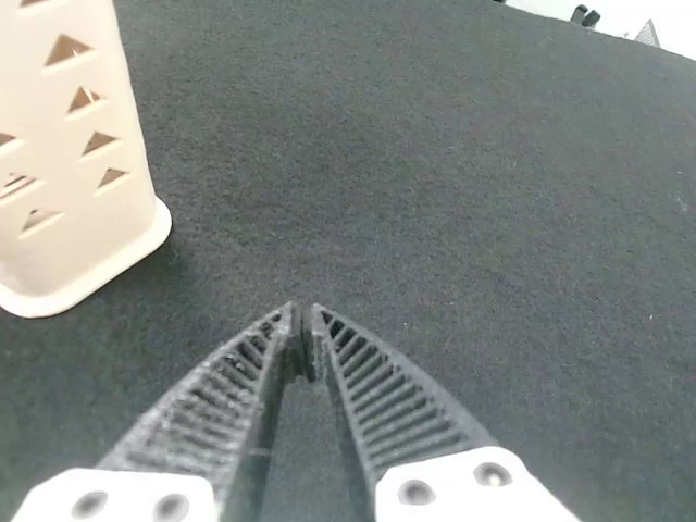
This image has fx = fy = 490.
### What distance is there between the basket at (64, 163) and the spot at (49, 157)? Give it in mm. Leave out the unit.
6

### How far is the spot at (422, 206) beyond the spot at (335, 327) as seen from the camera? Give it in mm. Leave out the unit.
111

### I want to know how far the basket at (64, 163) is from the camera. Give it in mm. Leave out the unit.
149

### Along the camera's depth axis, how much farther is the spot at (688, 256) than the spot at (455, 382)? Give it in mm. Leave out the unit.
51

